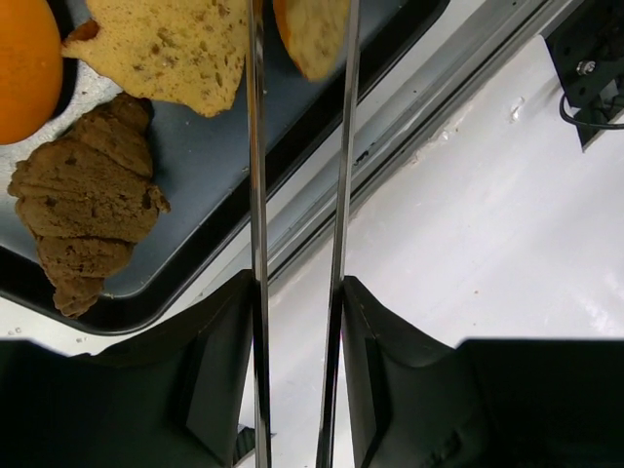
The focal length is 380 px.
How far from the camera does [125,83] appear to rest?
198 millimetres

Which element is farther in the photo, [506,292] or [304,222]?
[506,292]

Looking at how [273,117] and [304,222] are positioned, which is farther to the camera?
[304,222]

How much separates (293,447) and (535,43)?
1.430 ft

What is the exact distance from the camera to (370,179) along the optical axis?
0.302 metres

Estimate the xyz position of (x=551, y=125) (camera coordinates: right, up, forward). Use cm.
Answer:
(20.1, 9.4, 31.8)

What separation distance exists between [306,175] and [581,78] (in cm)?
23.2

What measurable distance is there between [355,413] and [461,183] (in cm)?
26.2

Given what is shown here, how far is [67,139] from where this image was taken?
0.190 metres

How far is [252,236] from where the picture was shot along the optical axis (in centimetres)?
27.9

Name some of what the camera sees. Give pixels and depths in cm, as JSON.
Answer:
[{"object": "smaller slice", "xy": [312, 34], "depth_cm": 21.0}, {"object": "larger slice", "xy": [166, 44], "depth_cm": 19.5}, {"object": "dark brown croissant", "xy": [88, 205], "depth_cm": 19.1}, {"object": "tray", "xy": [214, 166], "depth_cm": 25.4}]

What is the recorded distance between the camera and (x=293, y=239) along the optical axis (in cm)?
30.6

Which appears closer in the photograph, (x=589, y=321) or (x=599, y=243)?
(x=599, y=243)

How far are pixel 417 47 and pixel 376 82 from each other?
4.8cm

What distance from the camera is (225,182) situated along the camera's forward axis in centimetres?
26.2

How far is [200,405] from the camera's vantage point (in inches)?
3.21

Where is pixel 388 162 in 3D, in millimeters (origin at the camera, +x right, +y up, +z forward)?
(60, 59, 300)

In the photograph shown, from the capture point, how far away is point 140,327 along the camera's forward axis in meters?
0.266
